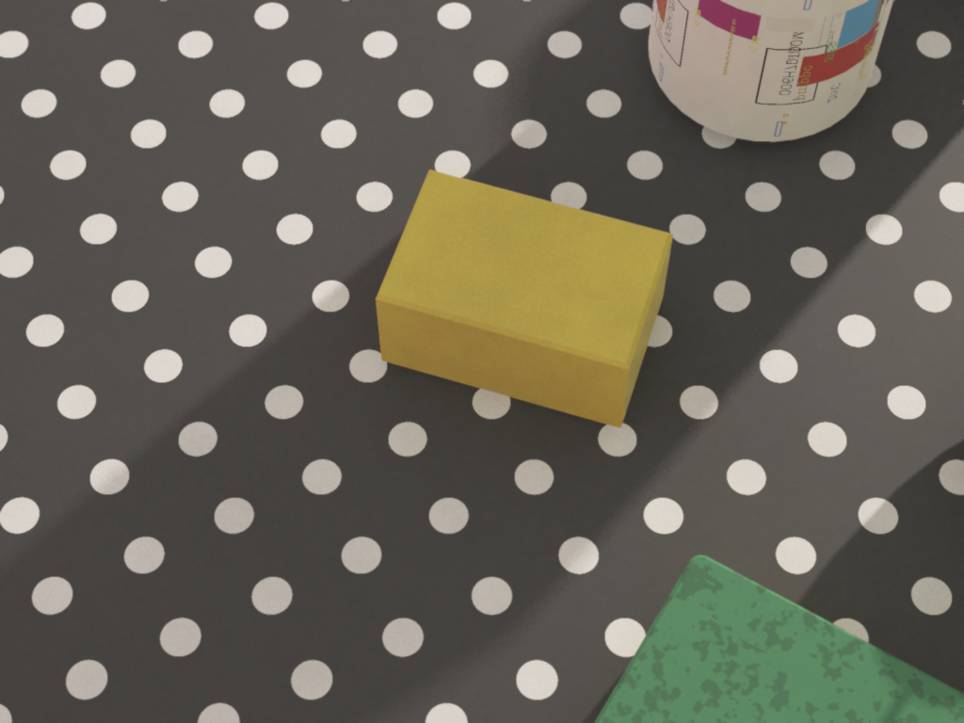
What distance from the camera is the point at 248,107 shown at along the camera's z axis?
0.530m

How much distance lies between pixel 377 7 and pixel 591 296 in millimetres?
141

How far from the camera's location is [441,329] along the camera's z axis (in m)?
0.462

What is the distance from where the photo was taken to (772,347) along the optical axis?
0.490 meters

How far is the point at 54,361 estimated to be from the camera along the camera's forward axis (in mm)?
488

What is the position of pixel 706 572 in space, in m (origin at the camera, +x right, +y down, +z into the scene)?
(0.053, 0.050, 0.428)

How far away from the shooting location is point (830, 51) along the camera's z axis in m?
0.485

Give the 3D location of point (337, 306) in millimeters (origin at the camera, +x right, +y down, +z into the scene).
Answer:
(-39, -15, 496)

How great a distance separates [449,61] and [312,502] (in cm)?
14.8

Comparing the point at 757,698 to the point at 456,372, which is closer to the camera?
the point at 757,698

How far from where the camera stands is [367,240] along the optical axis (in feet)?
1.663

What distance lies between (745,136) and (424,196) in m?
0.101

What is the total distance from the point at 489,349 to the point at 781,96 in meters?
0.112

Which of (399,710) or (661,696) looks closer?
(661,696)

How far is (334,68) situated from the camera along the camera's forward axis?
53.7 cm

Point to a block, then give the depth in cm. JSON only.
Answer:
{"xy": [522, 297], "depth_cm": 45.8}

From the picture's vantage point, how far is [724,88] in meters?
0.501
